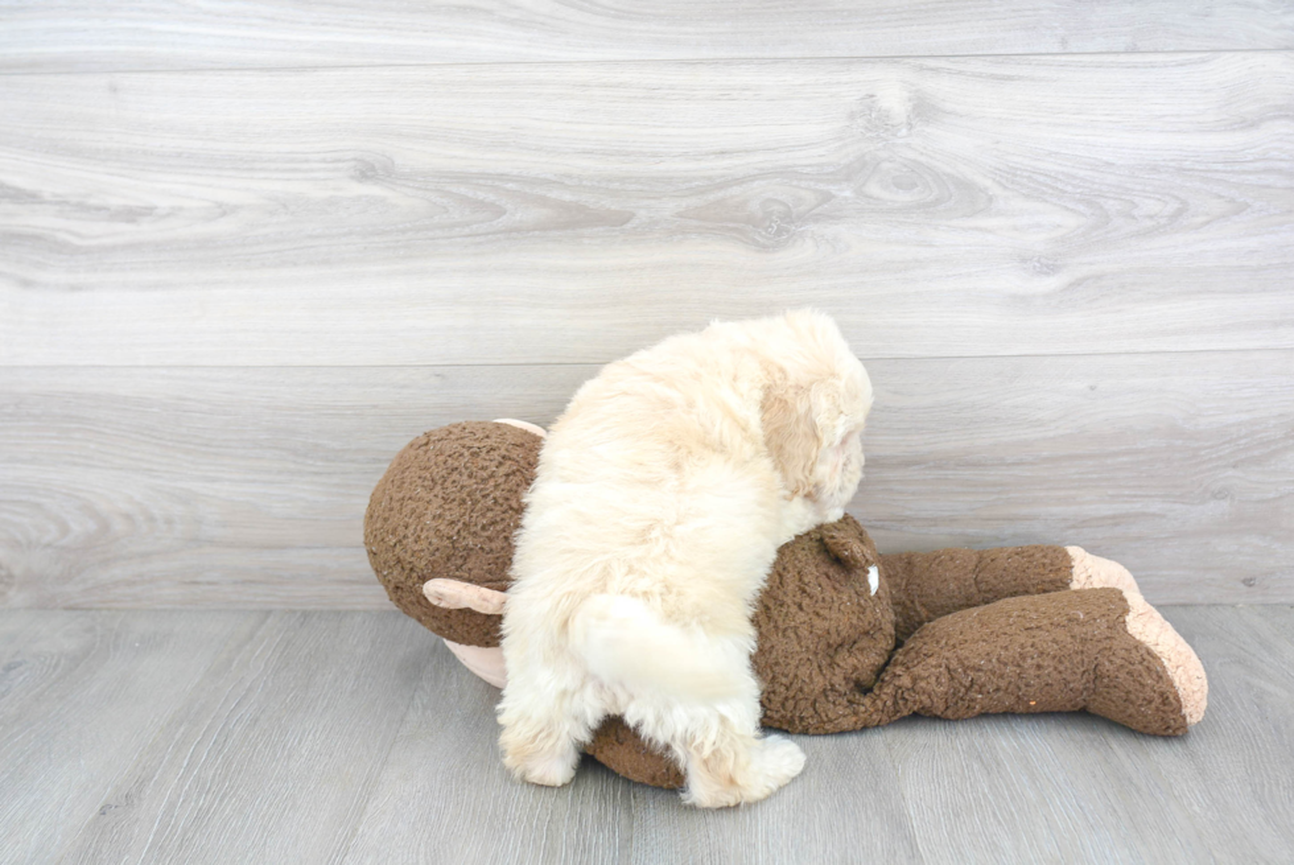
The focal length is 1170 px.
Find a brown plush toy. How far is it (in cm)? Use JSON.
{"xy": [807, 613], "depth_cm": 70.9}
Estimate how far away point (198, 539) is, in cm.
89.1
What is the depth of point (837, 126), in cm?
77.9
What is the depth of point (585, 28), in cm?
77.4
